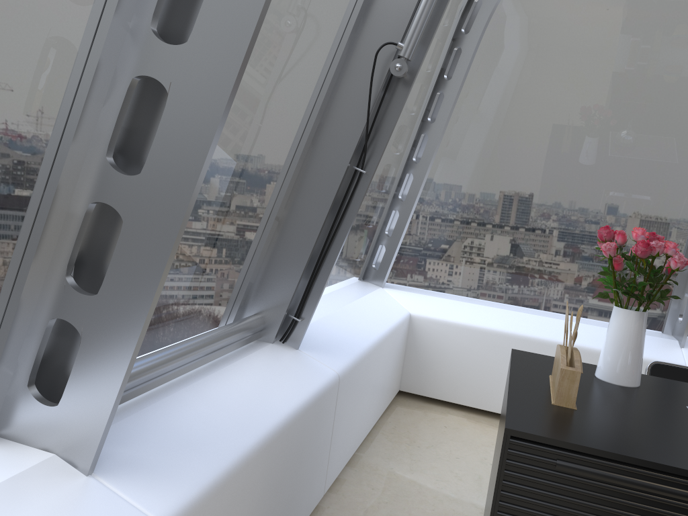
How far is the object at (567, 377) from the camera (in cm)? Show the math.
Edges: (573, 347), (564, 407)
True size ~ 21.0 cm
Size in the image = sqrt((573 - 564)**2 + (407 - 347)**2) = 61 px
Focal length ~ 600 px
Distance = focal length * true size / size in the image = 600 * 21.0 / 61 = 206.6 cm
